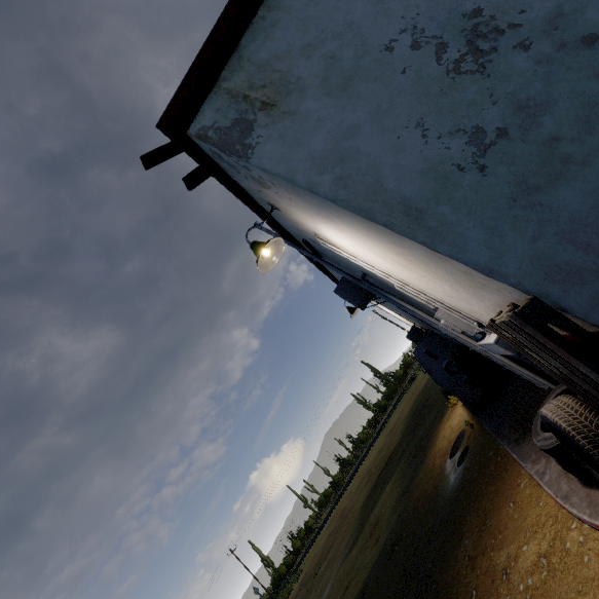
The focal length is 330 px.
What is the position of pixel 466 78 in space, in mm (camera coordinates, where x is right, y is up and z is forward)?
(1067, 1415, 2081)

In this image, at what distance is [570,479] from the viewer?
2.84 m

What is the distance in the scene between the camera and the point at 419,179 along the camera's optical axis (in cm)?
209

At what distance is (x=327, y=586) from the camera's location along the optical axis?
13857 mm

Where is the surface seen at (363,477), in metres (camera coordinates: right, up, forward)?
(4.64, -12.95, 24.80)

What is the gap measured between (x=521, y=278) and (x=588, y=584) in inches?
81.3

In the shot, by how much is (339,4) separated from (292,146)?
46.7 inches

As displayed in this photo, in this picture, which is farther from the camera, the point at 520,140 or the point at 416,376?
the point at 416,376

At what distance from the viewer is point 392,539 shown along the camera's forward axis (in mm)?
8049

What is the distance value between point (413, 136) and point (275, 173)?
0.98 m

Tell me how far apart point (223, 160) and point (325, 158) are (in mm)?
1126

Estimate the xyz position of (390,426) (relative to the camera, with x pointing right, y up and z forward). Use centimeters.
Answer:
(714, -990, 2644)

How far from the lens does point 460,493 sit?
5195mm

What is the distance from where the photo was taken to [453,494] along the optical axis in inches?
217

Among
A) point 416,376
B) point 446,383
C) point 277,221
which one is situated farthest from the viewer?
point 416,376

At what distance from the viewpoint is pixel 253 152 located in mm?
2519

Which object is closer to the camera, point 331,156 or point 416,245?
point 416,245

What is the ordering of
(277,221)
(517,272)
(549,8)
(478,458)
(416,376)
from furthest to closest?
(416,376)
(478,458)
(277,221)
(549,8)
(517,272)

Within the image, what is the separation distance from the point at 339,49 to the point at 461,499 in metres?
5.84

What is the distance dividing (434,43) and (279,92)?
112 cm

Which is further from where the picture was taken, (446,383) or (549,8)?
(446,383)

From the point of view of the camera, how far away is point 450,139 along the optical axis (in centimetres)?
206

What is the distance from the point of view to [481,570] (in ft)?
11.5
